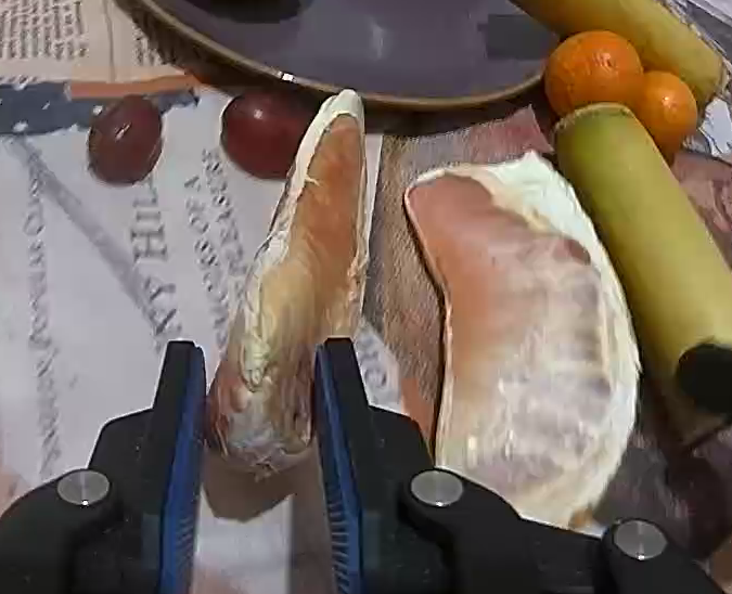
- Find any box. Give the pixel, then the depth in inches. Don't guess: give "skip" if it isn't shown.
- skip
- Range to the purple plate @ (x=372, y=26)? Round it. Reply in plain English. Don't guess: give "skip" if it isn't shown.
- About 10 inches from the camera.
